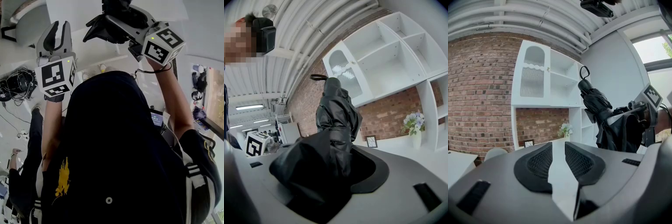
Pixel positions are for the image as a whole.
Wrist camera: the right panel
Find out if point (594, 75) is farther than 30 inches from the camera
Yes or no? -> yes
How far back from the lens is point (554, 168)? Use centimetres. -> around 42.8 centimetres
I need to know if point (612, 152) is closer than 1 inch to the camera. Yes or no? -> no
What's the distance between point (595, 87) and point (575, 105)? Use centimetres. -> around 77.7 centimetres
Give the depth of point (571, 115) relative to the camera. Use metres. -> around 0.905 metres
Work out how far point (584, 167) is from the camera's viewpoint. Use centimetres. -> around 6.6 centimetres
